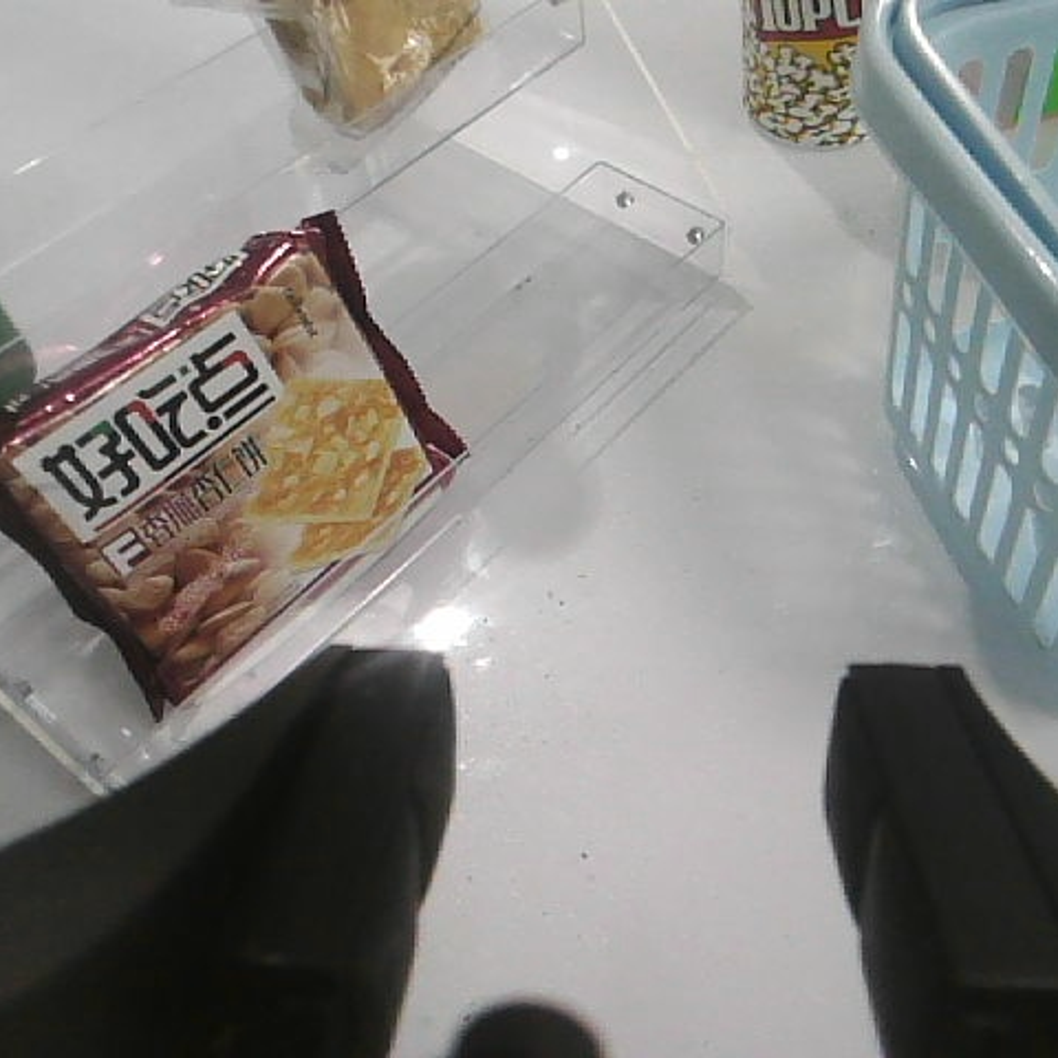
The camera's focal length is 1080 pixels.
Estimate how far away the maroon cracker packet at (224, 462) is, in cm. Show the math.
Real span ≈ 13.7 cm
Edges: (53, 581), (391, 346)
Span in the image = √((391 - 53)² + (581 - 346)²) = 412 px
Distance from the camera = focal length × real span / span in the image = 1080 × 13.7 / 412 = 35.9 cm
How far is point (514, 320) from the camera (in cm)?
51.6
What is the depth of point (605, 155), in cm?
59.0
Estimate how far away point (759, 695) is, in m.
0.397
